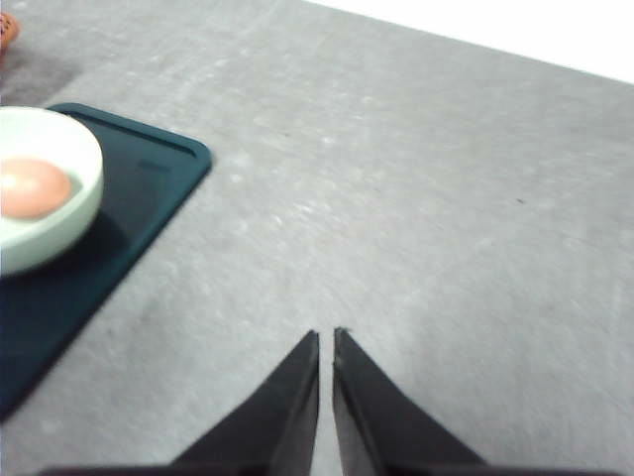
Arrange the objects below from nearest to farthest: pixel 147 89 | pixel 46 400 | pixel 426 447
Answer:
pixel 426 447, pixel 46 400, pixel 147 89

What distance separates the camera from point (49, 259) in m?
0.307

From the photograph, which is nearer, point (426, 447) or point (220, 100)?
point (426, 447)

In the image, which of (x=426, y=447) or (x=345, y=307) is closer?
(x=426, y=447)

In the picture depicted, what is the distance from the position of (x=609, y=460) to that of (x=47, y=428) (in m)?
0.325

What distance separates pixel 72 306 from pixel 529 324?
0.311m

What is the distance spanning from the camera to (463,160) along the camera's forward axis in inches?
17.44

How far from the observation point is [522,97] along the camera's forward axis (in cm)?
53.1

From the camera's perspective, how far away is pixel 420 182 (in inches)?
16.26

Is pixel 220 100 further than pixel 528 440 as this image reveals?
Yes

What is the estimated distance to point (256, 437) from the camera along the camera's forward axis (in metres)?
0.074

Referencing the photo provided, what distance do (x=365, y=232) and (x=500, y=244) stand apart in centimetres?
11.5

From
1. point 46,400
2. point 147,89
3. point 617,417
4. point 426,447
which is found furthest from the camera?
point 147,89

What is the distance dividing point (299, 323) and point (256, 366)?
4.1 cm

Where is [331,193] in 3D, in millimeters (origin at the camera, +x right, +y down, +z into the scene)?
(5, -37, 390)

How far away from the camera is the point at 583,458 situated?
268 mm

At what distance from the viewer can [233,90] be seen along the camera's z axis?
46.9 centimetres

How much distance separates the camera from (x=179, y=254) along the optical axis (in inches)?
12.92

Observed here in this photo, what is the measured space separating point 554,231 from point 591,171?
4.45 inches

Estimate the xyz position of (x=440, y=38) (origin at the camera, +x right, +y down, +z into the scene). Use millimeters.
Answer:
(153, -266, 603)

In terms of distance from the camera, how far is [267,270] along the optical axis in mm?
330

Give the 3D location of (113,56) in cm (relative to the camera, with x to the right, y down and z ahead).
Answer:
(-22.8, -19.4, 48.3)

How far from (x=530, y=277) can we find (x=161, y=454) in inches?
11.32
